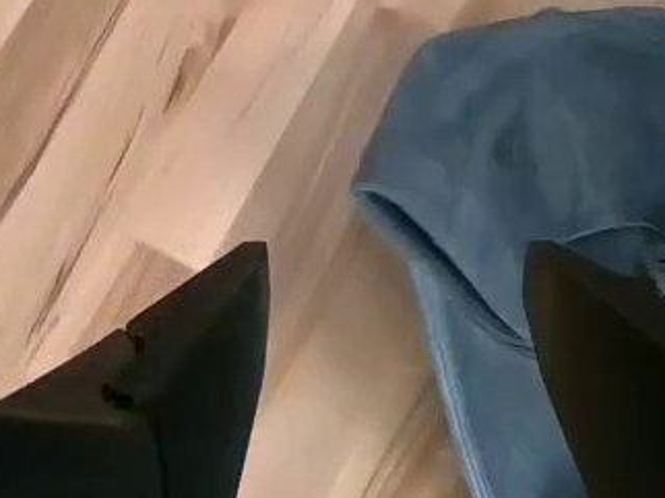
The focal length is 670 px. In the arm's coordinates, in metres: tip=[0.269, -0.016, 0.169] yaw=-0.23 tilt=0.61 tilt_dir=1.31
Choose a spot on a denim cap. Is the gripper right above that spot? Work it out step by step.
Denim cap: pixel (643, 172)
Where the gripper would land: (359, 300)
Gap right in the picture ≈ 0.121 m
Gap up in the picture ≈ 0.054 m
Picture right, in the arm's axes = (cos(yaw), sin(yaw)) = (cos(-0.23), sin(-0.23)) = (0.974, -0.228)
Picture up, in the arm's axes = (-sin(yaw), cos(yaw)) = (0.228, 0.974)
Move = gap right * picture right + gap up * picture up = 0.121 * (0.974, -0.228) + 0.054 * (0.228, 0.974) = (0.130, 0.025) m
Goal = tip + move = (0.269, -0.016) + (0.130, 0.025) = (0.399, 0.009) m
Length of the move = sqrt(0.130^2 + 0.025^2) = 0.132 m
Lined up (within 0.02 m)? 0.132 >= 0.02, so no
